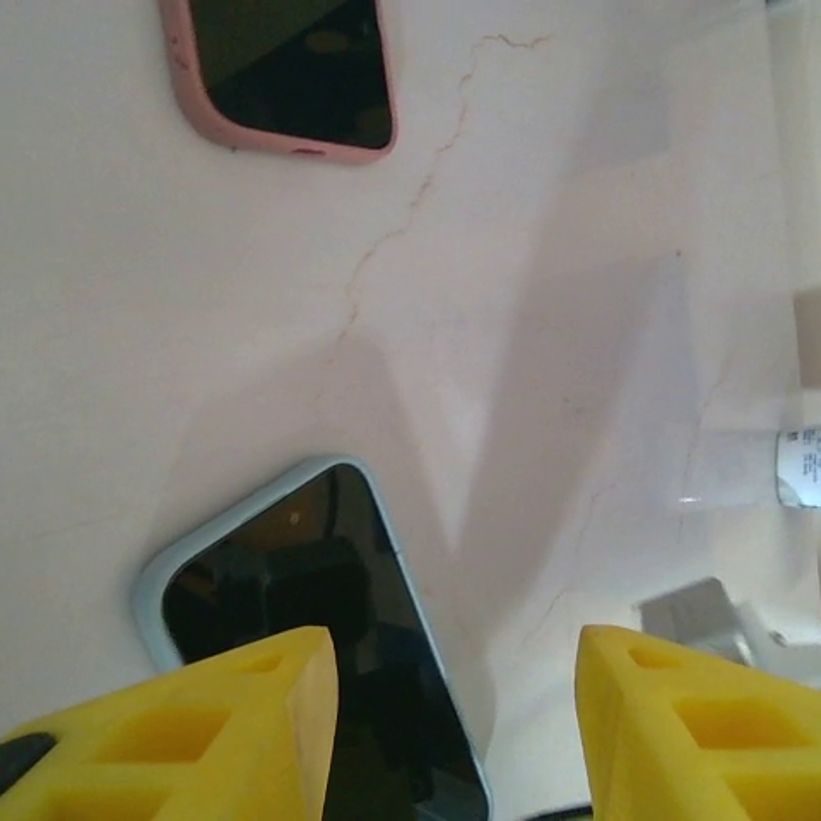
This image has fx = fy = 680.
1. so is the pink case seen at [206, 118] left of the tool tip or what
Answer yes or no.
yes
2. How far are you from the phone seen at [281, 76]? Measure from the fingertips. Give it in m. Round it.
0.17 m
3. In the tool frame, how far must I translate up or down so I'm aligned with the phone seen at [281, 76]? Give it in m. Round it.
0.08 m up
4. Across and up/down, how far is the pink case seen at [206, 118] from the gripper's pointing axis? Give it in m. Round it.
0.06 m left, 0.06 m up
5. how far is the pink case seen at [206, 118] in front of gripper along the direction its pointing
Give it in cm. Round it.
12 cm
